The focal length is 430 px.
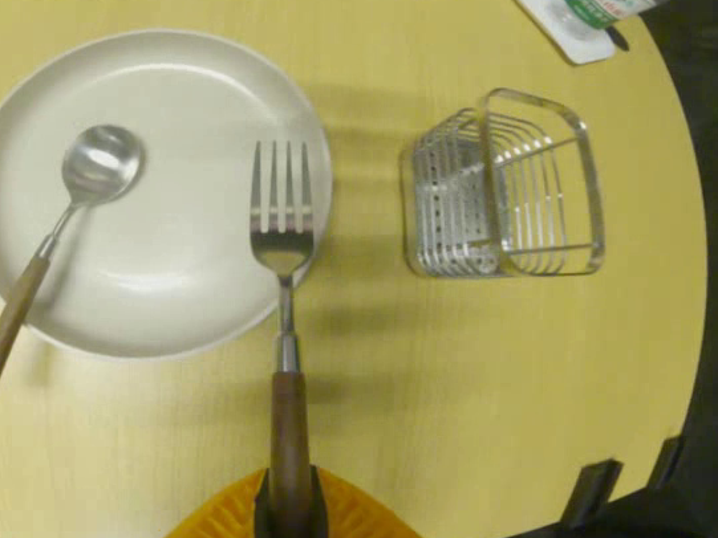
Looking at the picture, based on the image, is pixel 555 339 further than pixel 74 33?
Yes

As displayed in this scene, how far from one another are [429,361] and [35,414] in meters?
0.250

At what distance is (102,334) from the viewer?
0.197 meters

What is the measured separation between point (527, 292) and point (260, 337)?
0.196 metres

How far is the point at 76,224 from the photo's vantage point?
206 mm

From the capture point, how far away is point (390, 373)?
10.36 inches

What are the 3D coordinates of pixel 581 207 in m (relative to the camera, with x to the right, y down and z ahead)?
(0.196, -0.065, 0.342)

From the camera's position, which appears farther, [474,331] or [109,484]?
[474,331]

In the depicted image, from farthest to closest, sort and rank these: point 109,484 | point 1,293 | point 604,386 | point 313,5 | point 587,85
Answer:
point 587,85
point 604,386
point 313,5
point 109,484
point 1,293

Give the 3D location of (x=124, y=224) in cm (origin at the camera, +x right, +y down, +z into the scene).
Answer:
(-12.9, -3.1, 21.6)

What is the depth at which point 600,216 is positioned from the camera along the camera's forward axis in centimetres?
21.1

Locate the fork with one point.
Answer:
[286,249]

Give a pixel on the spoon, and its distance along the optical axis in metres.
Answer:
(102, 164), 0.206 metres

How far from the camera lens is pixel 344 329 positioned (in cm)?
25.6

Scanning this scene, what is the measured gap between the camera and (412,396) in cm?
26.6

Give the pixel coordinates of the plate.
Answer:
(182, 89)

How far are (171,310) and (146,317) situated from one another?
0.048ft

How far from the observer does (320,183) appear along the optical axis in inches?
9.09

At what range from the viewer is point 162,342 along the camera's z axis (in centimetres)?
20.3

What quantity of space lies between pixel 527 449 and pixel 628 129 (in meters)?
0.397

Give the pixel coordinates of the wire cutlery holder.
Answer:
(504, 188)
